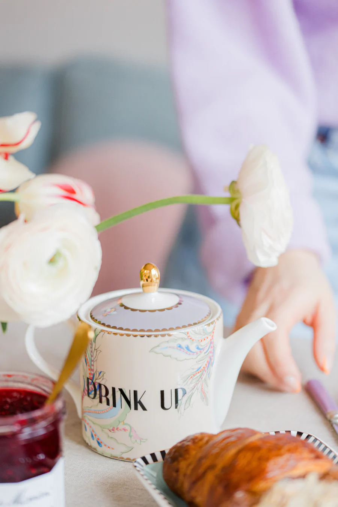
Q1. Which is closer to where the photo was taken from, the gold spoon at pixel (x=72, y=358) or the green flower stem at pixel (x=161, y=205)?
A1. The nearer one is the gold spoon.

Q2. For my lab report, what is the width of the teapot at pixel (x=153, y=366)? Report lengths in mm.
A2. Approximately 169 millimetres.

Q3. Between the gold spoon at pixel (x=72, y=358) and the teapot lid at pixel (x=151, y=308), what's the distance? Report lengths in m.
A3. 0.158 metres or so.

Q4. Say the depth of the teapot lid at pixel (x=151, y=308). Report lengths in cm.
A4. 59.4 centimetres.

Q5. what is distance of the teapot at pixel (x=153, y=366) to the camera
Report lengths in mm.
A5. It's about 564 millimetres away.

